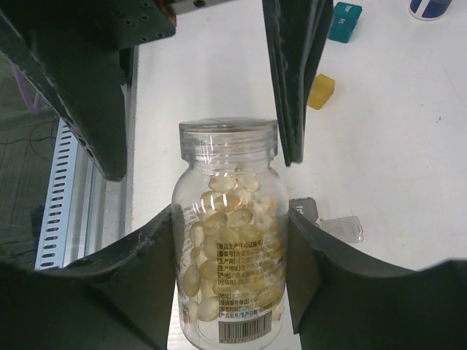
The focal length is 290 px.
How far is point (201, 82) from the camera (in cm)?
43.4
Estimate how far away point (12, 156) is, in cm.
106.8
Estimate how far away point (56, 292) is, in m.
0.047
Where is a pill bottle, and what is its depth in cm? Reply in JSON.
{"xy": [230, 200], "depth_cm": 10.4}
